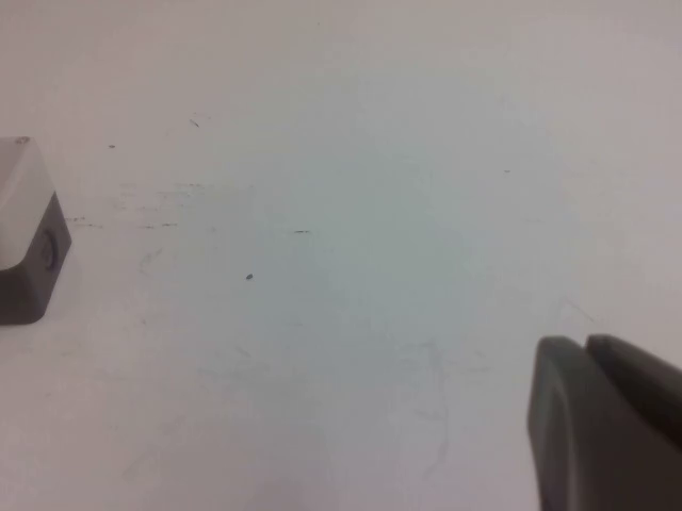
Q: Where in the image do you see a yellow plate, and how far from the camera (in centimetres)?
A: No yellow plate in this image
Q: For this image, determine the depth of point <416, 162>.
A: Approx. 42.8 centimeters
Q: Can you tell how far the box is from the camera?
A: Approx. 30.9 centimeters
